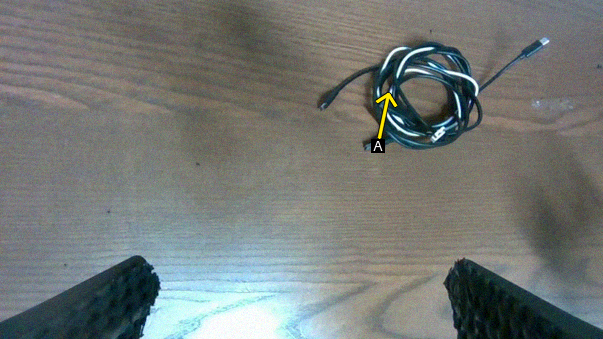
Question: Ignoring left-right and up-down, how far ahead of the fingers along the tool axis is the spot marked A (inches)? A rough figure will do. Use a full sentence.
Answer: Measured along the approach axis, the fingertips are short of the spot marked A by 11 inches.

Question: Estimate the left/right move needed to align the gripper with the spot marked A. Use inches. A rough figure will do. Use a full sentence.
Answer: For the fingers to line up with the spot marked A, the hand should shift 4 inches right.

